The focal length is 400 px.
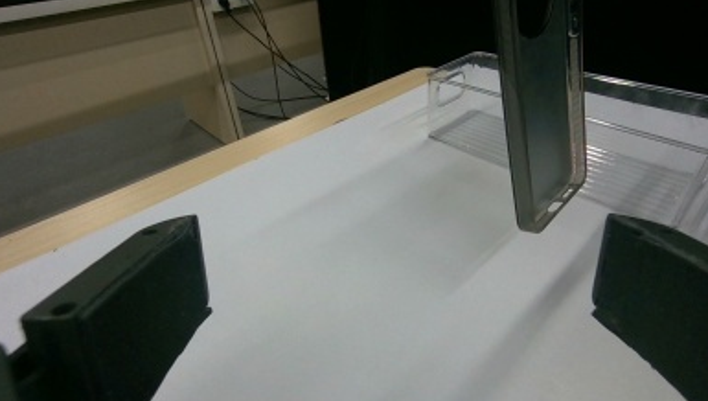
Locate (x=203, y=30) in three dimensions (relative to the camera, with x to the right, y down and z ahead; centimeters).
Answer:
(-57.4, -65.0, 153.7)

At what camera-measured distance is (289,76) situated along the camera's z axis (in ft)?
6.974

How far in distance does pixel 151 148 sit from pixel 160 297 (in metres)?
2.140

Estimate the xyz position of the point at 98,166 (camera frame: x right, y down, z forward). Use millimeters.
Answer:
(-1167, -155, 1856)

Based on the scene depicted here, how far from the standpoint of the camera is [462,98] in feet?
1.423

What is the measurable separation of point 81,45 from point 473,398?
1585mm

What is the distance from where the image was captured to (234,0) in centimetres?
155.0

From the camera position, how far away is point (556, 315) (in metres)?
0.257

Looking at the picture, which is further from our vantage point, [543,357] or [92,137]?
[92,137]

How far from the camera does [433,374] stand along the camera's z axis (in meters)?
0.232

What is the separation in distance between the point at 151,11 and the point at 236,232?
54.91 inches

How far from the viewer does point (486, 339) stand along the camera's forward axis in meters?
0.248

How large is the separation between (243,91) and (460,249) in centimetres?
212.4

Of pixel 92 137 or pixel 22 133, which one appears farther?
pixel 92 137

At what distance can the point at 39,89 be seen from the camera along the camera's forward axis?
130.6 centimetres

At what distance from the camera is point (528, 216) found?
0.223 m

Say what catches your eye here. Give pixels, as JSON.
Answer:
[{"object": "clear tray", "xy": [661, 116]}]

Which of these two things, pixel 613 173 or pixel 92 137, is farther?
pixel 92 137
